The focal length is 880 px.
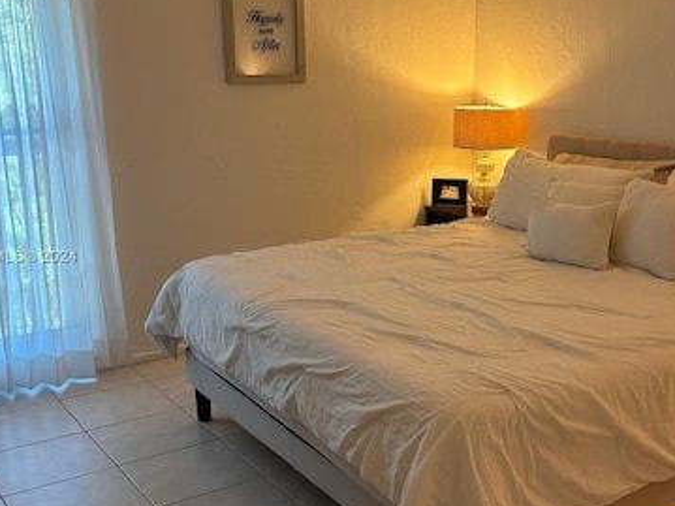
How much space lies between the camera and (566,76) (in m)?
4.46

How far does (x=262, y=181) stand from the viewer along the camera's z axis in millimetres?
4624

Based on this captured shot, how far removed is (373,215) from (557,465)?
2939 mm

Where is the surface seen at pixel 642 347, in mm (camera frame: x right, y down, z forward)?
(883, 273, 2466)

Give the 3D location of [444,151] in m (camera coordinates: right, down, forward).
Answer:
(0.64, -0.60, 5.19)

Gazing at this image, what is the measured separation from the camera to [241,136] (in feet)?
14.8

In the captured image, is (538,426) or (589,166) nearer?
(538,426)

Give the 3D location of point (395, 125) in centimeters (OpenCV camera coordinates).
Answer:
(33, -72, 497)

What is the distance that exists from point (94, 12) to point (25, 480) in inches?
79.9

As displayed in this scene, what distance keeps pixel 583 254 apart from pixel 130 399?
6.82 ft

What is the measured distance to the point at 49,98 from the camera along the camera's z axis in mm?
3977

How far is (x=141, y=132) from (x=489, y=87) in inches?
78.3

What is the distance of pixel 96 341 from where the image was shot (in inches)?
169

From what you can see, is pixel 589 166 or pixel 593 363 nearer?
pixel 593 363

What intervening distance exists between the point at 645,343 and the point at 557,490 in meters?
0.57

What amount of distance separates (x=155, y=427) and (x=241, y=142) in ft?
5.06

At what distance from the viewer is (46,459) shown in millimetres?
3452

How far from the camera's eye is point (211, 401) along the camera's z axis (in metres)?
3.69

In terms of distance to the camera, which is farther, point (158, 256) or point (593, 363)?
point (158, 256)

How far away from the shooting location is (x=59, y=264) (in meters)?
4.11

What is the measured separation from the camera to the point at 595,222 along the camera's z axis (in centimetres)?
336

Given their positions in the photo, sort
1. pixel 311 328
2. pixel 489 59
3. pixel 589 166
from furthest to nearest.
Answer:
pixel 489 59
pixel 589 166
pixel 311 328

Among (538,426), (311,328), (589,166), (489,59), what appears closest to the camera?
(538,426)
